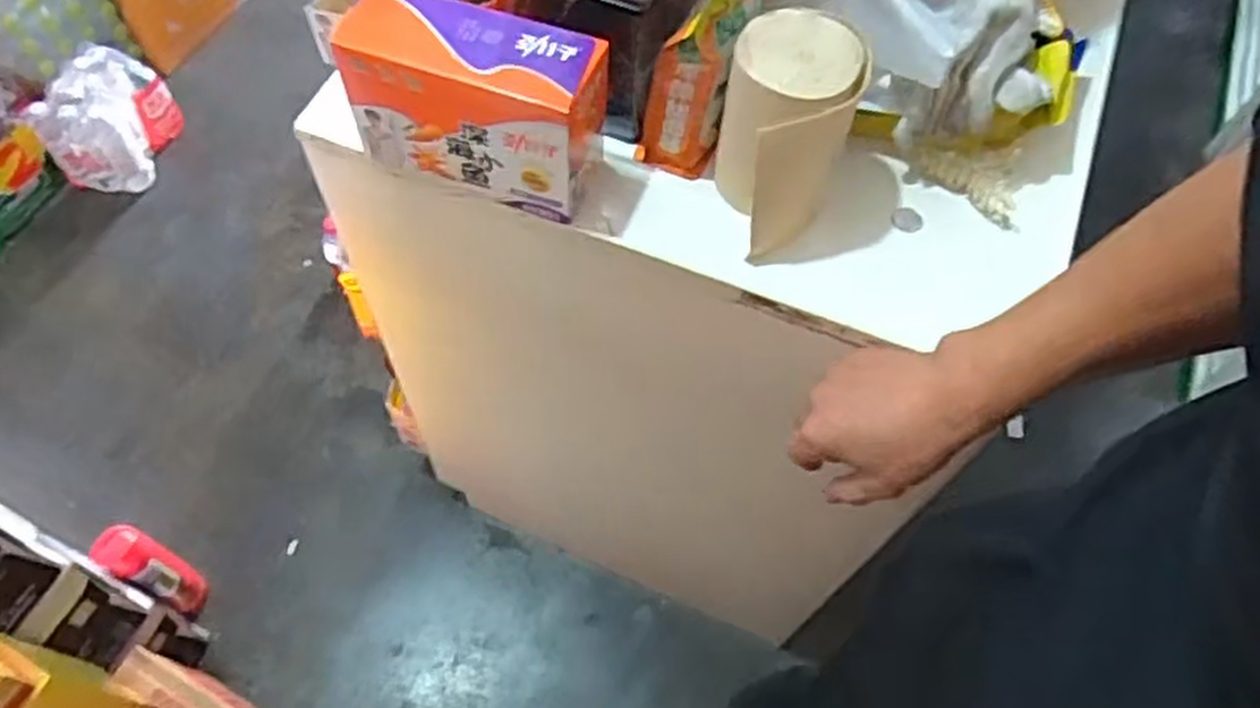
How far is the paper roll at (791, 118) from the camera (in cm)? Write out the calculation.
Endpoints: (836, 19), (751, 259)
Physical size ≈ 18.1 cm
Size in pixels = √((836 − 751)² + (259 − 19)²) = 255 px
Focal length ≈ 900 px
Distance = focal length × physical size / size in pixels = 900 × 18.1 / 255 = 63.9 cm
